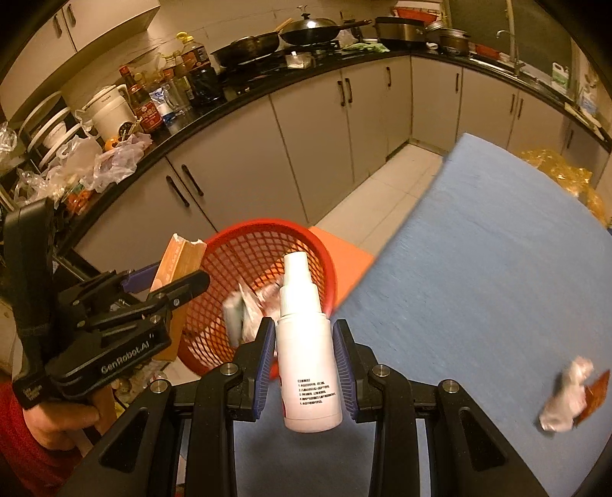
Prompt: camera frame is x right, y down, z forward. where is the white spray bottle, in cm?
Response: (0.3, 3.9, 10.5)

